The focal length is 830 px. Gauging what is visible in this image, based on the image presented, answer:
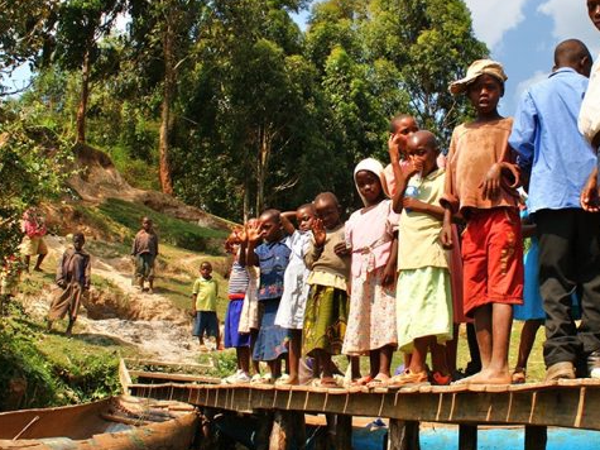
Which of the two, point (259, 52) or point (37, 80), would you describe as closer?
point (259, 52)

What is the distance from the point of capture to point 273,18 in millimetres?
30007

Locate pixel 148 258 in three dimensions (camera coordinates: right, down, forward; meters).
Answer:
(-3.06, 0.68, 17.19)

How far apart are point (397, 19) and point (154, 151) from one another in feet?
37.6

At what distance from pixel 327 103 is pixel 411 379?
24708mm

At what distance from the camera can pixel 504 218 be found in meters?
4.56

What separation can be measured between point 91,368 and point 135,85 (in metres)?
19.7

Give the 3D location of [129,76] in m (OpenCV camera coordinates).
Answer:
(-5.70, -5.00, 28.51)

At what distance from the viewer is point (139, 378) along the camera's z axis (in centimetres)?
1163

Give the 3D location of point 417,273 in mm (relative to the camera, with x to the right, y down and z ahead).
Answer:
(762, 316, 5343)

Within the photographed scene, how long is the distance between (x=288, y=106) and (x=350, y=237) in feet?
71.8

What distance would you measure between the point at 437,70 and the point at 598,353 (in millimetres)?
29889

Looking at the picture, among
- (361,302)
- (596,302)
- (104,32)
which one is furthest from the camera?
(104,32)

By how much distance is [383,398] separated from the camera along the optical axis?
222 inches

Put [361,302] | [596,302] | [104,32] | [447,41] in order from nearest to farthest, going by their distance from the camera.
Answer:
1. [596,302]
2. [361,302]
3. [104,32]
4. [447,41]

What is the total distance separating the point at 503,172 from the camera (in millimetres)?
4640

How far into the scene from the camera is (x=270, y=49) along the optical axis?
27.4 metres

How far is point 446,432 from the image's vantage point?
8.81 metres

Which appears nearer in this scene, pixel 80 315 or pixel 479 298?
pixel 479 298

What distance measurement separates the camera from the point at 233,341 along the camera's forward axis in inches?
365

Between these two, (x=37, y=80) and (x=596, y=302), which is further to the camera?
(x=37, y=80)

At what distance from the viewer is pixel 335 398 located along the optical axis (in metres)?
6.30

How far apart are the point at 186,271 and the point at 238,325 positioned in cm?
1137
